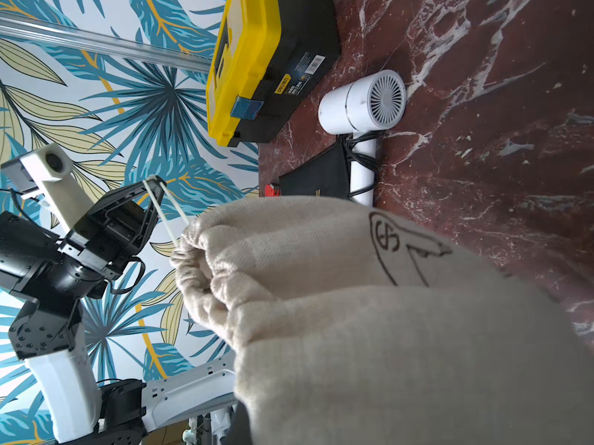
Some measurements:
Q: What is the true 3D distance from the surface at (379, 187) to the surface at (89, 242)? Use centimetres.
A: Around 38.4 centimetres.
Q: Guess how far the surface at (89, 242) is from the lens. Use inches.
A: Approximately 9.3 inches.
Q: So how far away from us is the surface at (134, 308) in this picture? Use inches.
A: It's roughly 26.9 inches from the lens.
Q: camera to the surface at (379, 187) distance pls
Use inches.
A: The surface at (379, 187) sits about 15.8 inches away.
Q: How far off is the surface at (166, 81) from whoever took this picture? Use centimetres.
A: The surface at (166, 81) sits about 72.9 centimetres away.
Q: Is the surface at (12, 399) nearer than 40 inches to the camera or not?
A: yes
